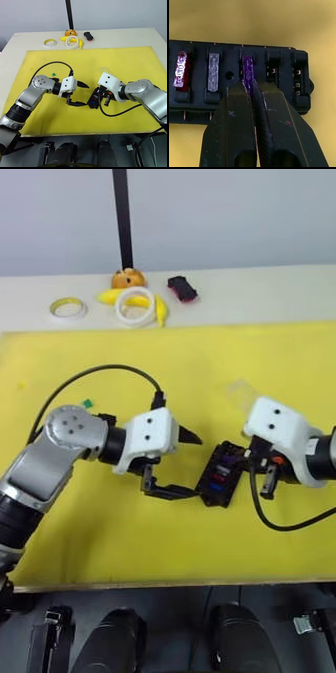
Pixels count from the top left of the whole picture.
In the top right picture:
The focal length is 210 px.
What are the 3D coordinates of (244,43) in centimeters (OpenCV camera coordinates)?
(-0.6, -2.8, 14.7)

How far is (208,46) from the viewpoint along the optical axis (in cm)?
11.6

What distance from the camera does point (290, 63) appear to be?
4.85 inches

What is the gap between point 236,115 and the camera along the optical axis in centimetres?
6.9

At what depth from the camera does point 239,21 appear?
5.87 inches

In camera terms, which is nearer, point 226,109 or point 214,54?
point 226,109

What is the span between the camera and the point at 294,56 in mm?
121

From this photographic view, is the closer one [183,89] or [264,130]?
[264,130]

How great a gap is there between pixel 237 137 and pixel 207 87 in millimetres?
55

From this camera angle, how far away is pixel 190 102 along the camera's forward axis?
4.34 inches

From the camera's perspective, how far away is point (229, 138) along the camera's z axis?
62mm

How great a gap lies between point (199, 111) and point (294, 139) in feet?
0.211

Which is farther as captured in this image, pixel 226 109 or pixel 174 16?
pixel 174 16

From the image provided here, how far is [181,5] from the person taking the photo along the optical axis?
0.143 metres

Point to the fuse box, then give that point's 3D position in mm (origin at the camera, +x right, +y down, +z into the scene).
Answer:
[225, 80], at (-15, -1, 113)

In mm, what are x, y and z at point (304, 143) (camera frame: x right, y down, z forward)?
(15, 17, 65)

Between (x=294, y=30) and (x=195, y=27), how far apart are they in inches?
2.80
